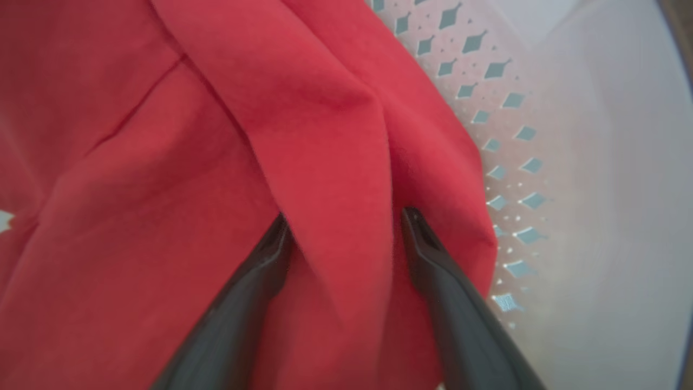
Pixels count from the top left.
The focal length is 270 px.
Query: Estimate how far the spot at pixel x=438, y=17 lies from the spot at pixel x=498, y=194 in the physical scene. In mm, please.
Result: 74 millimeters
Query: Give me the direct distance from the spot at pixel x=493, y=17 to the spot at pixel x=505, y=183. In mm, please.
Result: 61 millimeters
Query: From where the camera stands, is the spot at pixel x=561, y=14 or the spot at pixel x=438, y=17 closer?
Result: the spot at pixel x=561, y=14
